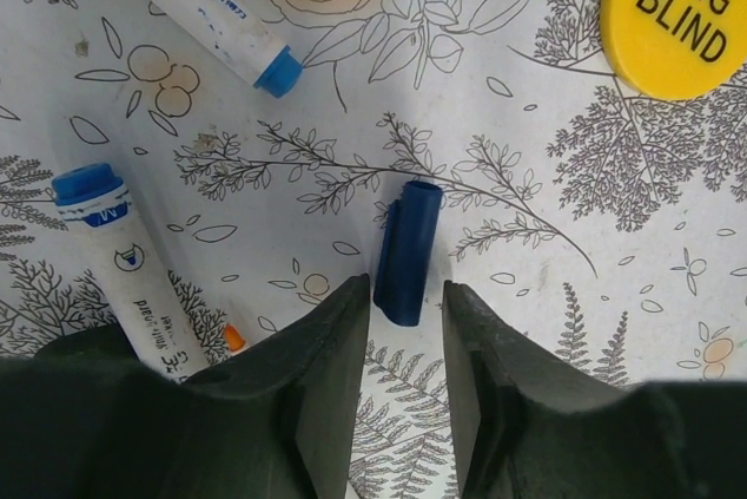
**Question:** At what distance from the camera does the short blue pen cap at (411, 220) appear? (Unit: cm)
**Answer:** The camera sees the short blue pen cap at (411, 220) at a depth of 13.9cm.

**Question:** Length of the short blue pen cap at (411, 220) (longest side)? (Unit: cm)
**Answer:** The longest side of the short blue pen cap at (411, 220) is approximately 4.1cm.

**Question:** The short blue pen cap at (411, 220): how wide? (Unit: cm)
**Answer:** A gripper closing on the short blue pen cap at (411, 220) needs an opening of about 1.4cm.

